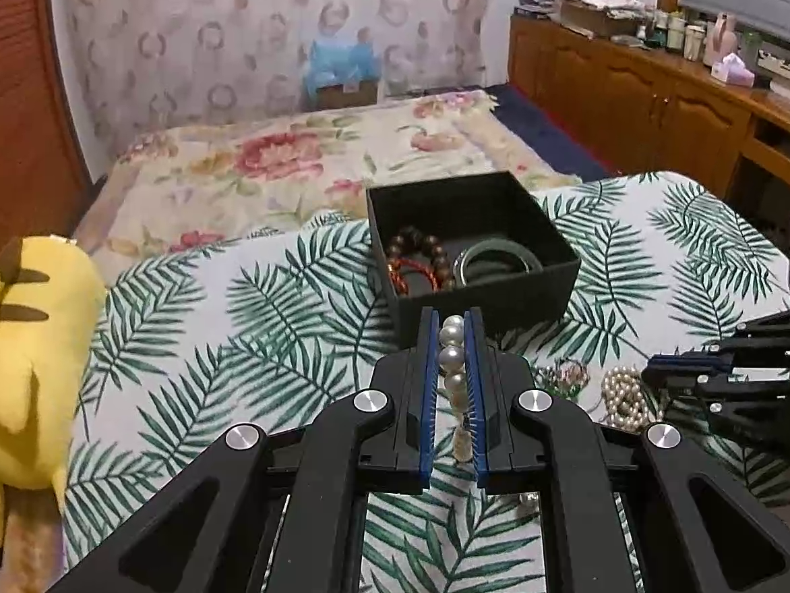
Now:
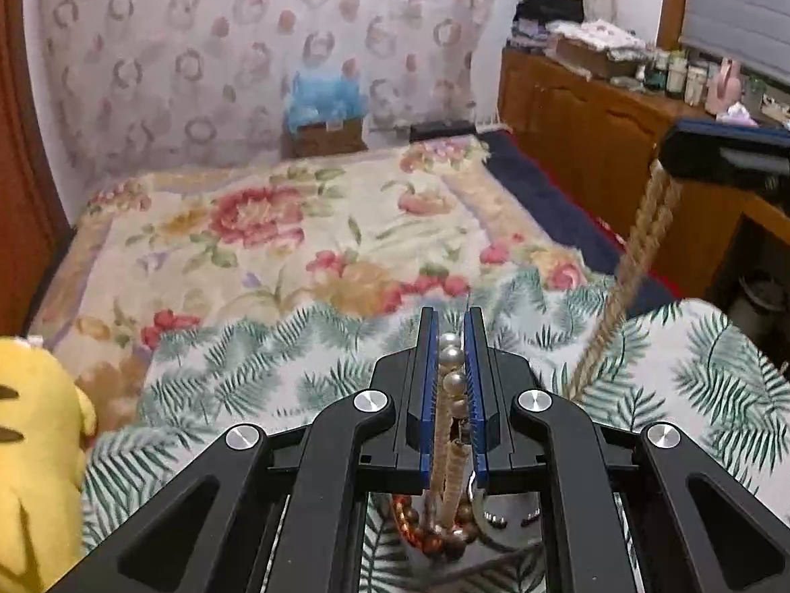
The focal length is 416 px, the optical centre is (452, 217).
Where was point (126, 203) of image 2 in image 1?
[155, 152]
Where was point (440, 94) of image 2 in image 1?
[451, 59]
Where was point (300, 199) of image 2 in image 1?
[319, 141]
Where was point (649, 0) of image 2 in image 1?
out of view
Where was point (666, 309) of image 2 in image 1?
[643, 175]
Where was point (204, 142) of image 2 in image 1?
[225, 108]
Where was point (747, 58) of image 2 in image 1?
[743, 15]
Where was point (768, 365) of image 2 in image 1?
[746, 225]
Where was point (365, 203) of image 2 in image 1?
[380, 142]
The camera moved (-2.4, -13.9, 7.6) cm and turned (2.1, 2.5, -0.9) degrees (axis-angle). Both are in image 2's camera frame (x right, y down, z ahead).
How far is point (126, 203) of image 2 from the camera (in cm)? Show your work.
In image 1: (155, 152)
Lens distortion: too large to triangulate
Depth ≈ 93.5 cm
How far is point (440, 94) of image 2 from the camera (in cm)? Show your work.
In image 1: (451, 59)
Lens distortion: too large to triangulate
Depth ≈ 210.8 cm
